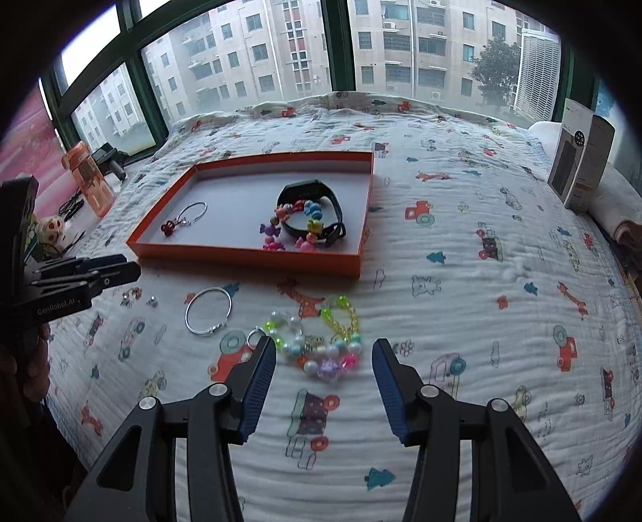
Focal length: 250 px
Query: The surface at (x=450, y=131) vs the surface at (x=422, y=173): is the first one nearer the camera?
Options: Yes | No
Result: No
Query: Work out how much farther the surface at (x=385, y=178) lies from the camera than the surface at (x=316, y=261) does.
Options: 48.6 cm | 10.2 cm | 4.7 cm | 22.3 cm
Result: 10.2 cm
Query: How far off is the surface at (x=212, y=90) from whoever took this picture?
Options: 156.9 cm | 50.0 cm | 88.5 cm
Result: 50.0 cm
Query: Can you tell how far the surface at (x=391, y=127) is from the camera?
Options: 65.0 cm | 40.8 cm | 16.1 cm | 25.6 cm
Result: 40.8 cm
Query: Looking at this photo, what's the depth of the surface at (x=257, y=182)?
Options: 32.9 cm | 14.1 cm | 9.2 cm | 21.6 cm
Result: 32.9 cm
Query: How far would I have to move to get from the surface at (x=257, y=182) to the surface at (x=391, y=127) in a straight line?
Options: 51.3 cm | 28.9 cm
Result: 28.9 cm
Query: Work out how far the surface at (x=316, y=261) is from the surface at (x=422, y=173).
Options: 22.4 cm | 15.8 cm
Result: 22.4 cm
